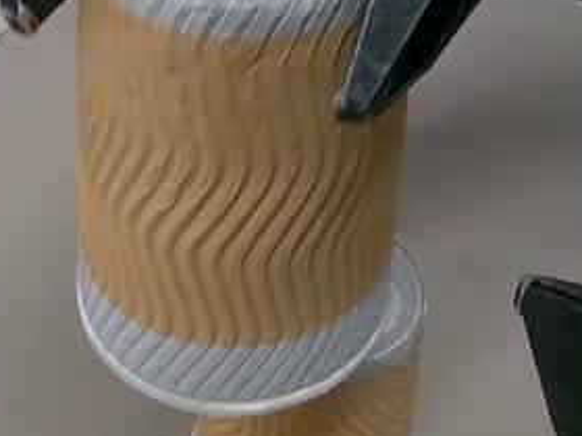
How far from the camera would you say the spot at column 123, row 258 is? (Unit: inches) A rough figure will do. Roughly 5 inches.
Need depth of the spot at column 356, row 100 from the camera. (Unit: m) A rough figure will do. It's roughly 0.10 metres from the lens.
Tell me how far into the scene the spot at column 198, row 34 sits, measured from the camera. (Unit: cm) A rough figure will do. About 11 centimetres.
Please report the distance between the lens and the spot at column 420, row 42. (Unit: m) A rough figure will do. Close to 0.10 metres.
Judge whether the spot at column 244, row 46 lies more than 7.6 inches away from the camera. no
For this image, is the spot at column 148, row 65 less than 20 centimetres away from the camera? yes
